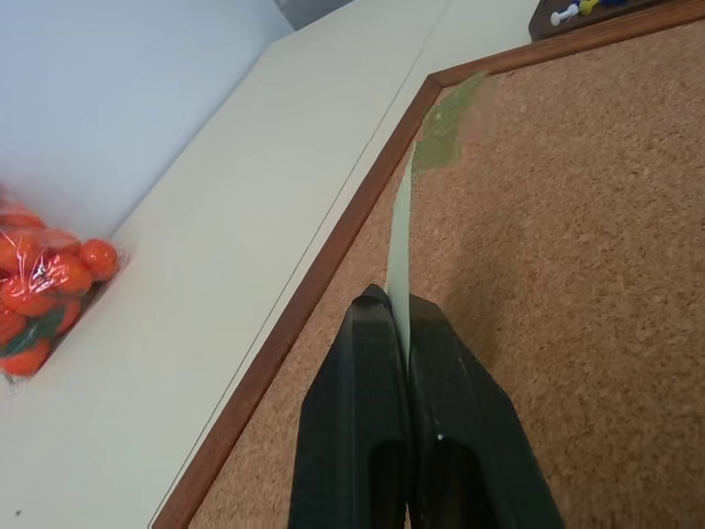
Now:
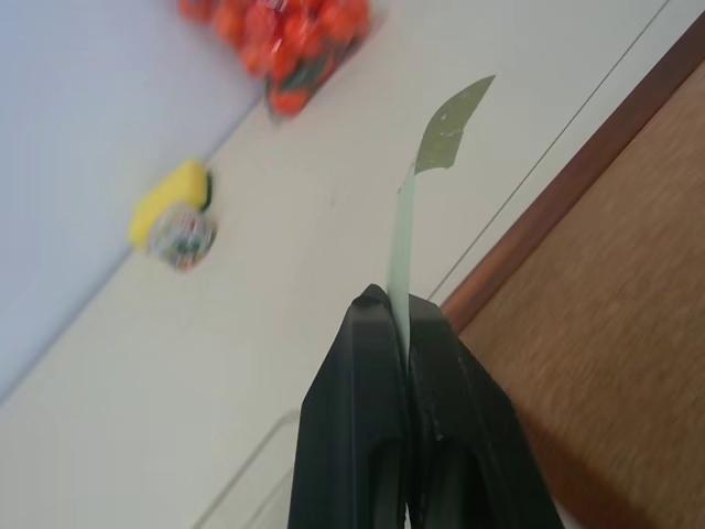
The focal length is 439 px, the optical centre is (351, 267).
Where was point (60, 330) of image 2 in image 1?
out of view
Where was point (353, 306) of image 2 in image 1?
on the gripper
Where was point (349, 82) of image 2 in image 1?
[89, 330]
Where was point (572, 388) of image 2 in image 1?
out of view
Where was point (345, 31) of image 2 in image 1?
[82, 280]
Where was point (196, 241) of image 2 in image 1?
out of view
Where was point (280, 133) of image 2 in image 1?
[17, 399]
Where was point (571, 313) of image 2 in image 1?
out of view
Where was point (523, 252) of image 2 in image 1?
out of view
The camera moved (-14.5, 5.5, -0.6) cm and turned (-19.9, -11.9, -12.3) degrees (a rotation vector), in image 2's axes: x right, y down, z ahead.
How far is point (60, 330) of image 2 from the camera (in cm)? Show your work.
Same point in image 1: out of view, so can't triangulate
Depth by eye: about 53.7 cm
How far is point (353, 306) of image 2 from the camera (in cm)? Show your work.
Same point in image 1: it moves with the camera, so can't triangulate
Depth by eye: about 8.4 cm
